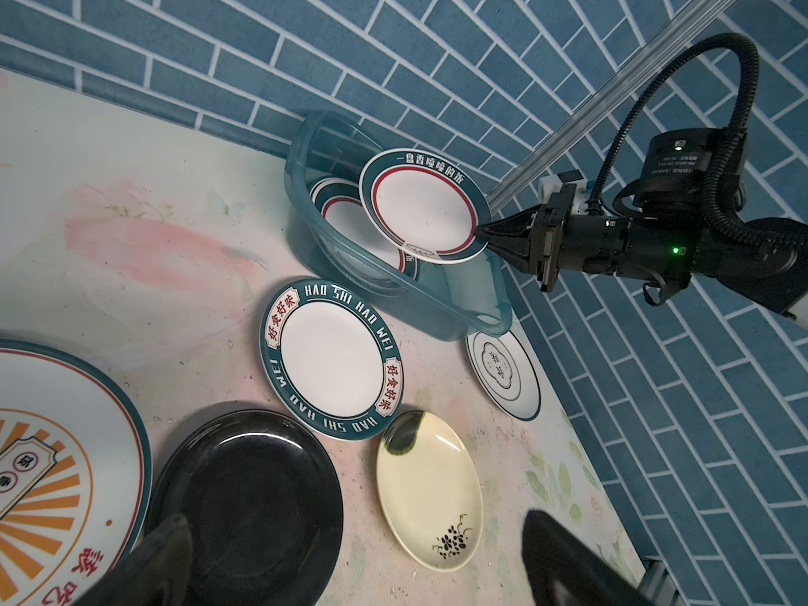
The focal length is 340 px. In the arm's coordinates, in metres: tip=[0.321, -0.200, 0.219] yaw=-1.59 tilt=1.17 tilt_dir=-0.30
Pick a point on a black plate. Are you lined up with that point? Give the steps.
Black plate: pixel (245, 504)
Going straight down, the gripper lands at: (183, 567)
Gap right in the image ~ 0.033 m
Gap up in the image ~ 0.040 m
Image right, in the arm's axes = (cos(yaw), sin(yaw)) = (cos(-1.59), sin(-1.59)) = (-0.019, -1.000)
Image up, in the arm's axes = (-sin(yaw), cos(yaw)) = (1.000, -0.019)
Move = gap right * image right + gap up * image up = 0.033 * (-0.019, -1.000) + 0.040 * (1.000, -0.019) = (0.039, -0.034) m
New position = tip + move = (0.321, -0.200) + (0.039, -0.034) = (0.360, -0.234) m
Distance to move = sqrt(0.039**2 + (-0.034)**2) = 0.052 m
Lined up (within 0.02 m)? 0.052 >= 0.02, so no
